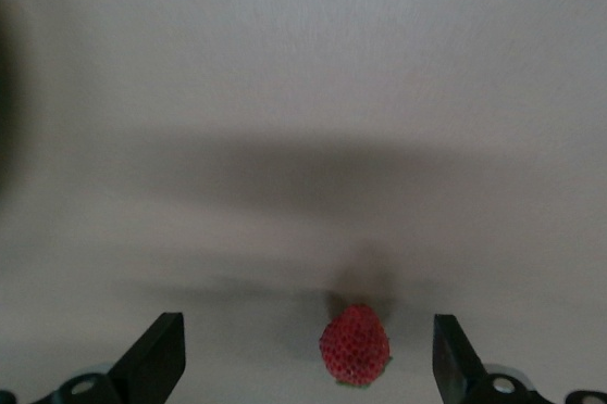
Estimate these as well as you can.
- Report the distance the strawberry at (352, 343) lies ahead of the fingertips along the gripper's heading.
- About 8 mm.
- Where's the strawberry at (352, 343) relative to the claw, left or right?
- Right.
